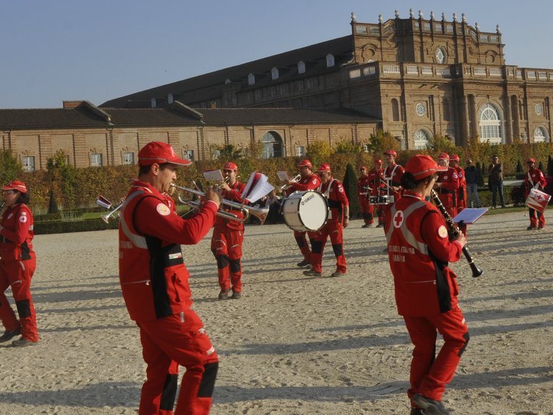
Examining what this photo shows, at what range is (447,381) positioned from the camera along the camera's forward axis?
18.4 ft

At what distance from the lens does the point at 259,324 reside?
10098mm

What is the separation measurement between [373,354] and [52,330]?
450 cm

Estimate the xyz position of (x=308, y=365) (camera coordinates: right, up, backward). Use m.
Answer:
(0.30, -1.47, -7.83)

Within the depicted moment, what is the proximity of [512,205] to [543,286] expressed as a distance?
2134 centimetres

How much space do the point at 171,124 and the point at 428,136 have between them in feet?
85.6

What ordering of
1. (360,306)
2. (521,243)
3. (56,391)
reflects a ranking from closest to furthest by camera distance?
(56,391)
(360,306)
(521,243)

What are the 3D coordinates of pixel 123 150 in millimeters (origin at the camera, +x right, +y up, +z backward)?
(-11204, 4191, -62325)

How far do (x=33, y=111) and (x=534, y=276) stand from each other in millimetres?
56052

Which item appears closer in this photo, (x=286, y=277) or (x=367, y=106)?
(x=286, y=277)

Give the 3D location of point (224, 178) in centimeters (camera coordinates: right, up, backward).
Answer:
(-74, 42, -1213)

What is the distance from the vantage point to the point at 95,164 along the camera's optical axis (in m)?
61.8

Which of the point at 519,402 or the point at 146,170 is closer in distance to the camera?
the point at 146,170

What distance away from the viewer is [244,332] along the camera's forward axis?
965 cm

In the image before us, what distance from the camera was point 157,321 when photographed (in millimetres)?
5010

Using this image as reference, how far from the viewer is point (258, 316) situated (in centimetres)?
1071

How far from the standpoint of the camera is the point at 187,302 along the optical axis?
513 centimetres

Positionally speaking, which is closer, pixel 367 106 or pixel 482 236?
pixel 482 236

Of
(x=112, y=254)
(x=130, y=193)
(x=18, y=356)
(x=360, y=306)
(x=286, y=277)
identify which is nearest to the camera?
(x=130, y=193)

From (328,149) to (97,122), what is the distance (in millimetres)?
17341

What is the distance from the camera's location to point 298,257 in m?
17.4

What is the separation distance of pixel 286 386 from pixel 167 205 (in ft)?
8.89

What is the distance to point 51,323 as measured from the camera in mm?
11192
